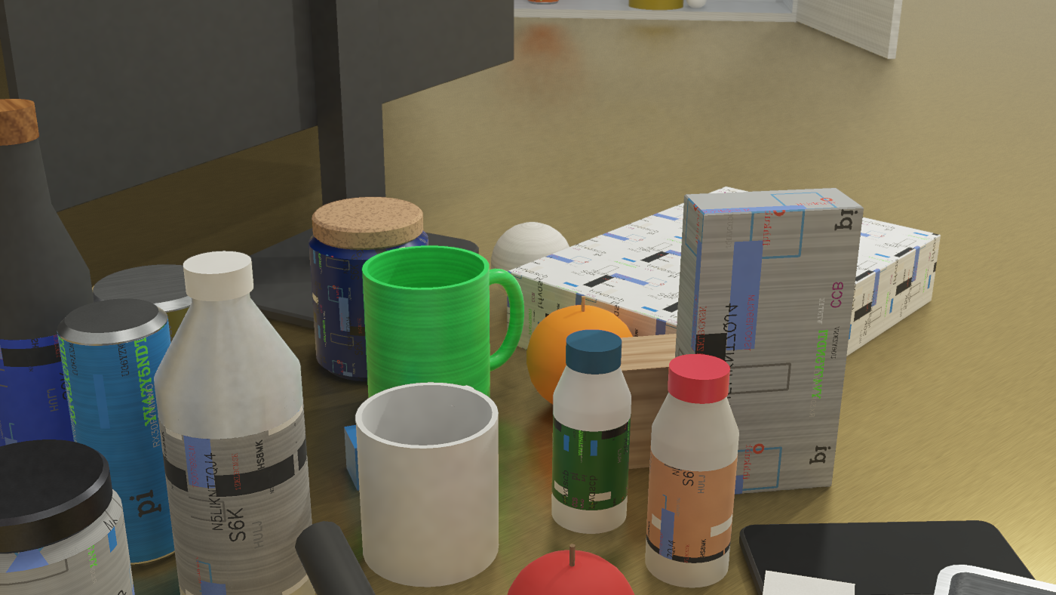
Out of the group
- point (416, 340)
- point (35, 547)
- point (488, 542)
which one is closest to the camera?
point (35, 547)

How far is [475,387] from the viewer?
747mm

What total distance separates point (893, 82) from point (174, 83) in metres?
1.302

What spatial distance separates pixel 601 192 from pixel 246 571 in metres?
0.775

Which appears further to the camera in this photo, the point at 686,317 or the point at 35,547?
the point at 686,317

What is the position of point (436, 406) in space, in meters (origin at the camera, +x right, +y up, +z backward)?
(-0.050, -0.060, -0.647)

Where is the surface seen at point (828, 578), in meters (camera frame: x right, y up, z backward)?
(0.153, -0.143, -0.602)

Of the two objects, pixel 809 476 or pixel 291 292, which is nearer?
pixel 809 476

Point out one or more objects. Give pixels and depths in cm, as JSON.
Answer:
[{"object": "monitor", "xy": [235, 93], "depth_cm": 86.1}, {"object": "phone", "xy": [877, 553], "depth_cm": 62.3}]

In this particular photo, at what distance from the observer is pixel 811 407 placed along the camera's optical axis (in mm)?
678

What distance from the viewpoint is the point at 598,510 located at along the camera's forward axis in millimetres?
648

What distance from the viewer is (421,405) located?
0.646 metres

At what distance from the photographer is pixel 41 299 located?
1.991 ft

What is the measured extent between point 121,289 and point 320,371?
187 millimetres

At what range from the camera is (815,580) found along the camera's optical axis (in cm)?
51.9

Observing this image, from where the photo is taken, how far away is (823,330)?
0.660 metres

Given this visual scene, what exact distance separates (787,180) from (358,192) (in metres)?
0.544

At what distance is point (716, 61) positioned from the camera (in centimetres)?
196.9
